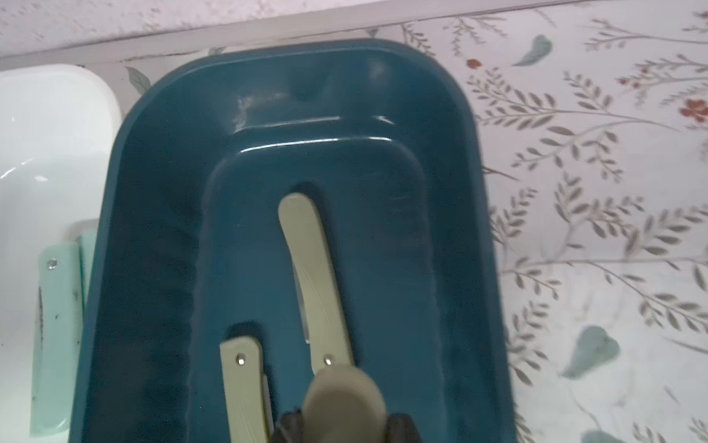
Tell me how far into the scene the blue box at pixel (x=145, y=259) sits, measured from the camera. I need it in mm. Close to 176 mm.
Camera-to-point at (x=426, y=88) range? I need it in mm. The point at (x=426, y=88) sits about 174 mm away.
What is the distance between the camera and the point at (x=66, y=420)? I need it in mm. Roughly 190 mm.
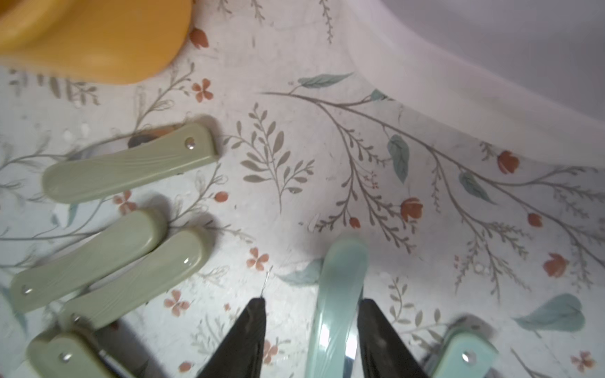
Tell me how far into the scene the mint knife at pixel (x=338, y=293) sits, measured from the camera. I need it in mm. Close to 127 mm.
Camera-to-point at (x=156, y=374) range? I need it in mm. The point at (x=156, y=374) sits about 147 mm away.
What is the distance between the camera and the point at (x=228, y=208)? I need it in mm. Roughly 135 mm.
